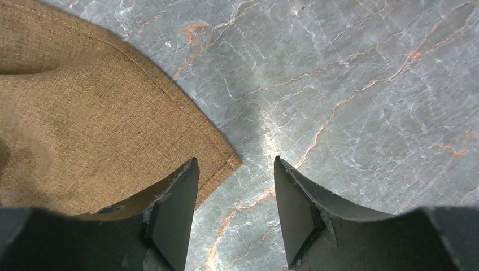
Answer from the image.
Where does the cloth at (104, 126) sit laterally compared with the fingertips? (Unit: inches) About 4.2 in to the left, I think.
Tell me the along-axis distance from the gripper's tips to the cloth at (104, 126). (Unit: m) 0.049 m from the fingertips.
